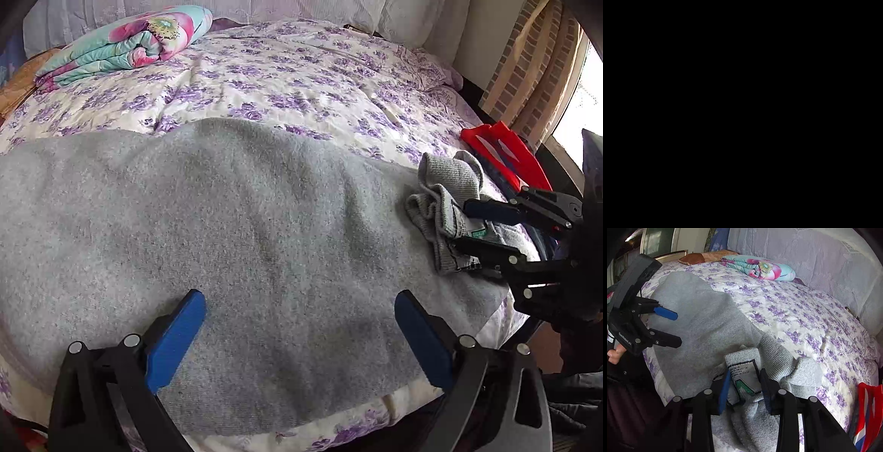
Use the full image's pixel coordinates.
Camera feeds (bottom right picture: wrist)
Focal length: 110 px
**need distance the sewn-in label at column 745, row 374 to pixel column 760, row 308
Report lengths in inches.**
Approximately 9.9 inches.

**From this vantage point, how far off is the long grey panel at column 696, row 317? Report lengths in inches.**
Approximately 7.7 inches.

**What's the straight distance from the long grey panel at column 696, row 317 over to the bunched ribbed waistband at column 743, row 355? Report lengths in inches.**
Approximately 5.3 inches.

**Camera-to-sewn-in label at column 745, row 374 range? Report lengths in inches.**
Approximately 4.7 inches.

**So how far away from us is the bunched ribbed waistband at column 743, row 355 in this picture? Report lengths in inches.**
Approximately 5.2 inches.

